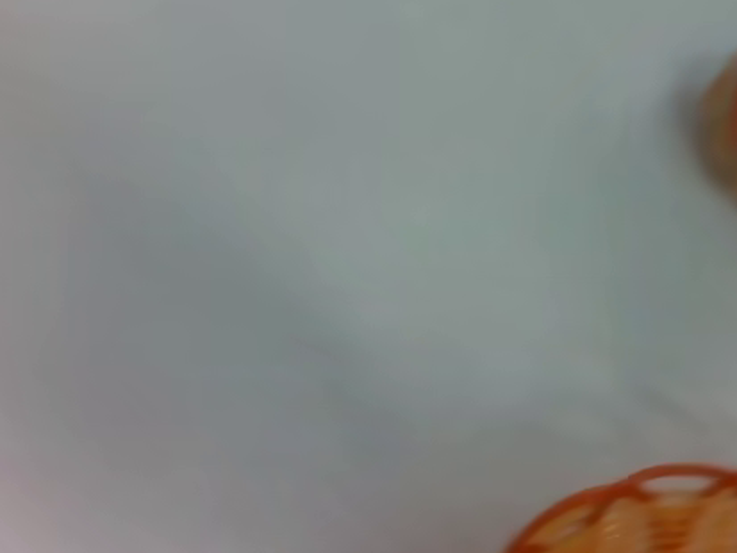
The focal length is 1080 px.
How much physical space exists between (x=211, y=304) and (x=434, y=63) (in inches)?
4.85

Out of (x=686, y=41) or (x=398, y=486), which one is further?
(x=686, y=41)

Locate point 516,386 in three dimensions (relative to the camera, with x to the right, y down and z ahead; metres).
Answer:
(0.043, 0.032, 0.318)

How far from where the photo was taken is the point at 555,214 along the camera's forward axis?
0.352m

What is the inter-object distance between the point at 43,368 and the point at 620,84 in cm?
22.6

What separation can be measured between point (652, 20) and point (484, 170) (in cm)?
11.3

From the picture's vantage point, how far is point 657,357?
339 millimetres

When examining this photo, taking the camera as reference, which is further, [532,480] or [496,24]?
[496,24]

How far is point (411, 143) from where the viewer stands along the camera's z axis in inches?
13.64

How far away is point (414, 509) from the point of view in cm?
29.1

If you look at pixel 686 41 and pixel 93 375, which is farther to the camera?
pixel 686 41

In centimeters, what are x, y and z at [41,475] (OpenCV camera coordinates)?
(-7.8, 4.7, 26.5)

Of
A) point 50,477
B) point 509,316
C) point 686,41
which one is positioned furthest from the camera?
point 686,41

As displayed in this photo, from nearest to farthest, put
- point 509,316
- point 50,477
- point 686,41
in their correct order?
point 50,477
point 509,316
point 686,41

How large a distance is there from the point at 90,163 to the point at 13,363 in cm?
6.3

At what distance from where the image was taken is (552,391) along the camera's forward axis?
32.1 cm

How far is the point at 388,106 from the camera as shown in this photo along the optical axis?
0.350m

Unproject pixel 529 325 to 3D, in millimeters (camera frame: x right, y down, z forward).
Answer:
(49, 15, 329)

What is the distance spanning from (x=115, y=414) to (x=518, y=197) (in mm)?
147

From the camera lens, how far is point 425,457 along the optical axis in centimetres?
29.9

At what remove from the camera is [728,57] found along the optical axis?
416mm

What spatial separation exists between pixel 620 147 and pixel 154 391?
18.6 centimetres

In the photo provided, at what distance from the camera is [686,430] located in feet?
1.083
